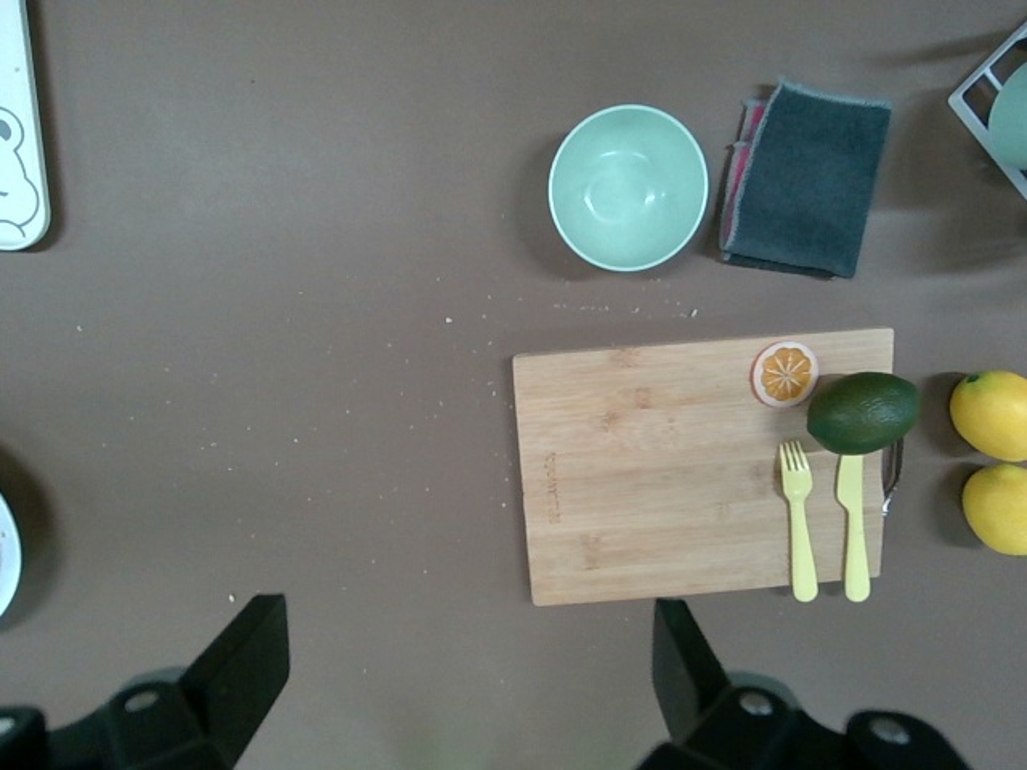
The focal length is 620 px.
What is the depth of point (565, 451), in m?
0.550
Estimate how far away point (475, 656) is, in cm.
60.7
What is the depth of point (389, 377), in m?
0.549
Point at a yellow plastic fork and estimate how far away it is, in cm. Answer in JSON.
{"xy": [796, 480], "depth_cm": 54.6}
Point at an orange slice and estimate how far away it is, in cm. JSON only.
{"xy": [787, 369], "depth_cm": 53.2}
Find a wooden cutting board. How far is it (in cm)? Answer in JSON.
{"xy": [653, 498], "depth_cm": 55.9}
